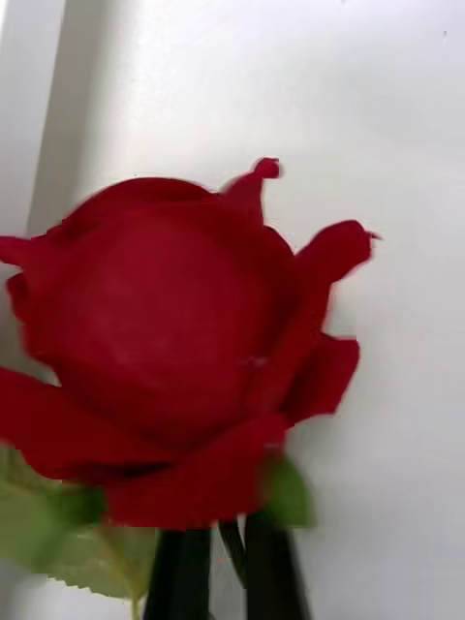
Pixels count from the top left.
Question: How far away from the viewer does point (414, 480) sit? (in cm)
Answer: 12.5 centimetres

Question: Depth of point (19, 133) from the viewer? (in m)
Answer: 0.111 metres

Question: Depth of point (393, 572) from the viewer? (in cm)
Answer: 12.2 centimetres

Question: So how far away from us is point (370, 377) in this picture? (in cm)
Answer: 12.8 centimetres

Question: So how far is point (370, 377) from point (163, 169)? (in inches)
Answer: 4.0 inches

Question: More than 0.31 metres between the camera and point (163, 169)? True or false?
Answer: false

